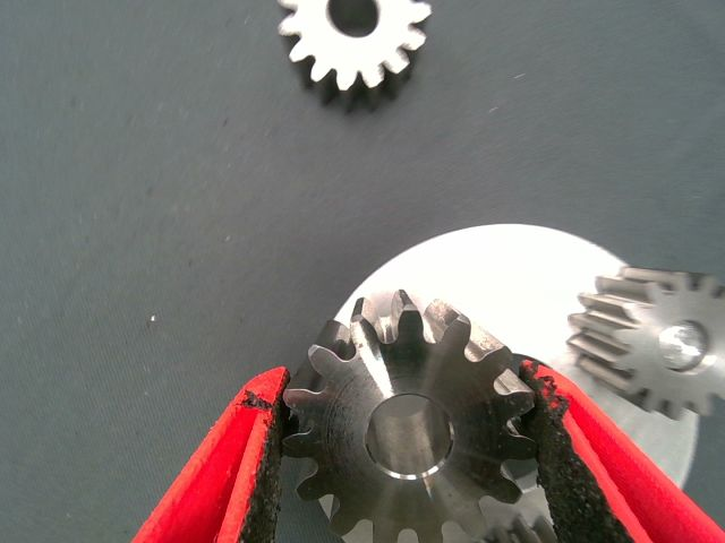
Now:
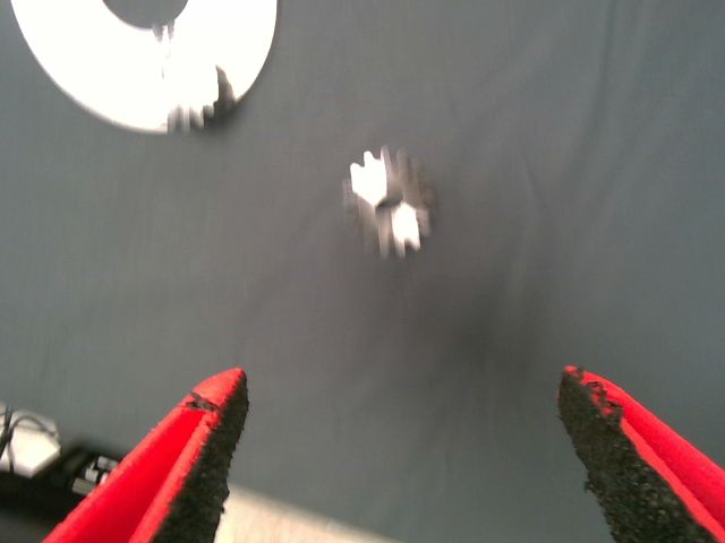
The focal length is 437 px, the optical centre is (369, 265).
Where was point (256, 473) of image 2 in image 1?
out of view
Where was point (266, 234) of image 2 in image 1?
out of view
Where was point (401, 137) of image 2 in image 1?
out of view
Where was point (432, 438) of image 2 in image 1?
out of view
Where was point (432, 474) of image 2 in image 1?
out of view
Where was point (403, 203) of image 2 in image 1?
out of view
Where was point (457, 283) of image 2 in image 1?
out of view
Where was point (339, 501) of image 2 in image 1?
out of view
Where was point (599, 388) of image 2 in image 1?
on the gripper
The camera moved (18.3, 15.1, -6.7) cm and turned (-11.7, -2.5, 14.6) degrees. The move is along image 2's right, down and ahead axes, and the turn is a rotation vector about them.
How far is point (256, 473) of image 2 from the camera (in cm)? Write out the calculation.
In image 1: out of view, so can't triangulate
Depth by eye ≈ 31.8 cm
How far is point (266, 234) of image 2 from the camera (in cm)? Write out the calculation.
In image 1: out of view, so can't triangulate
Depth by eye ≈ 27.8 cm
